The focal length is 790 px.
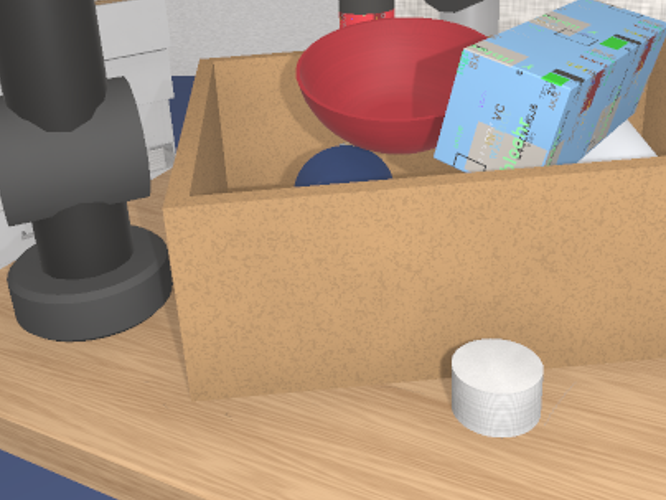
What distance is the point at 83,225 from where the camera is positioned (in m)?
0.49

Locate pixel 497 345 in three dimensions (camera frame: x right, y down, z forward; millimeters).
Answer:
(88, 51, 439)

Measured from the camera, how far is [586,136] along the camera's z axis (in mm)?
494

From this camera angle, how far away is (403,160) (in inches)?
27.85

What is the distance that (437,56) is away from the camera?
601mm

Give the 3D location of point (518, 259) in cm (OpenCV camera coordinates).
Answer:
(9.9, 0.4, 42.9)

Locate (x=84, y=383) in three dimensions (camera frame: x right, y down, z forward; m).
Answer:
(-0.146, 0.078, 0.472)

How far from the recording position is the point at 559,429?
42.1 centimetres

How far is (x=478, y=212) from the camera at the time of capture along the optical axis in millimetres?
413

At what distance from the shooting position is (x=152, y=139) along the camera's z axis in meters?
2.19

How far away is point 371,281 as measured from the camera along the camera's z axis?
0.43 metres

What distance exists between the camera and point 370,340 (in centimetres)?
44.5
